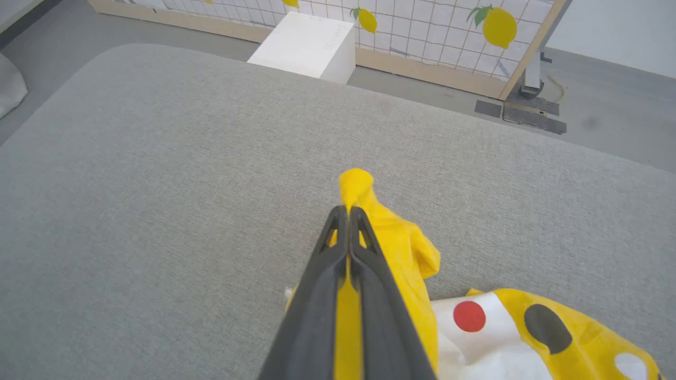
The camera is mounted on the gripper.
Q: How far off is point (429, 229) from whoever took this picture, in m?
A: Approx. 0.232 meters
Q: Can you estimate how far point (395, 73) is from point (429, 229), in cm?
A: Approx. 72.5 centimeters
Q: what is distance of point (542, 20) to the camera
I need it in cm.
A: Approx. 54.5 centimeters
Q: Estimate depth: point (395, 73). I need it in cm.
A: Approx. 82.5 centimeters
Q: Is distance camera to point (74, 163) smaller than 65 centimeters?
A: Yes
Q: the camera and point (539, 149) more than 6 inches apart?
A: Yes
